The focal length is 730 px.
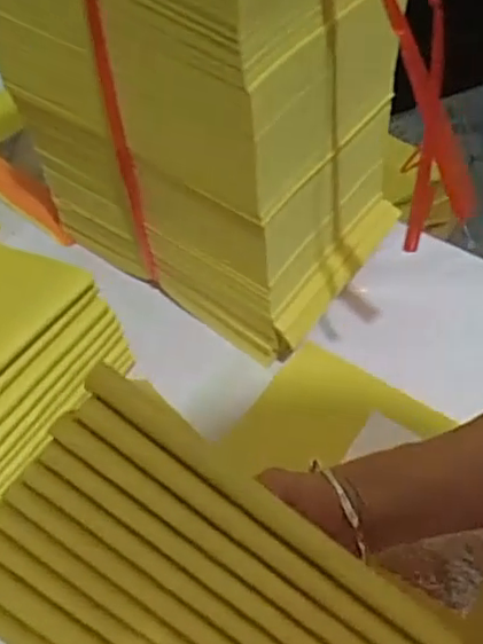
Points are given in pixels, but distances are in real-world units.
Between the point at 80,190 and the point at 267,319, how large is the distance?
7.23 inches

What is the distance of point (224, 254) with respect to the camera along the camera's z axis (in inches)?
19.76

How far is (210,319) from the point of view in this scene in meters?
0.58

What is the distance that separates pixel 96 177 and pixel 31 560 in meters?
0.34

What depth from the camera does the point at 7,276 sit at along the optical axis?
1.671 feet

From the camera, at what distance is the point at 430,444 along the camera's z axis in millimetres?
406

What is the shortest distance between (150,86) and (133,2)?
1.94 inches

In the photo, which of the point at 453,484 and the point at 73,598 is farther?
the point at 453,484

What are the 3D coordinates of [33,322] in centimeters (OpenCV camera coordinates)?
(-13.7, 0.0, 48.7)

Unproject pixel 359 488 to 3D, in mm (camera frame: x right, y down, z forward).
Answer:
(62, 87, 390)

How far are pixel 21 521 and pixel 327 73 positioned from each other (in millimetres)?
294

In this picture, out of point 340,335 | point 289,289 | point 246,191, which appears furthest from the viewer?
point 340,335

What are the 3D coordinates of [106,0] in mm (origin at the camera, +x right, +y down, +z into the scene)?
(-73, -172, 383)

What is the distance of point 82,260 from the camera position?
0.65 meters

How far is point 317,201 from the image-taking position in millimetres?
501

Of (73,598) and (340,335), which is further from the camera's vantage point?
(340,335)

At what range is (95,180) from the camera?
54.7 cm

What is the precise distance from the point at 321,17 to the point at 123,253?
11.18 inches

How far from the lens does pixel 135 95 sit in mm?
423

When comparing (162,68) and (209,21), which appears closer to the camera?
(209,21)

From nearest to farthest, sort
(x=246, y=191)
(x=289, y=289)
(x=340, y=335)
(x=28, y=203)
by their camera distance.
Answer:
(x=246, y=191), (x=289, y=289), (x=340, y=335), (x=28, y=203)

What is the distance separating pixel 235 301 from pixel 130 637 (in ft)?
1.02

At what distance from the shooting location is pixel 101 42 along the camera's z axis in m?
0.41
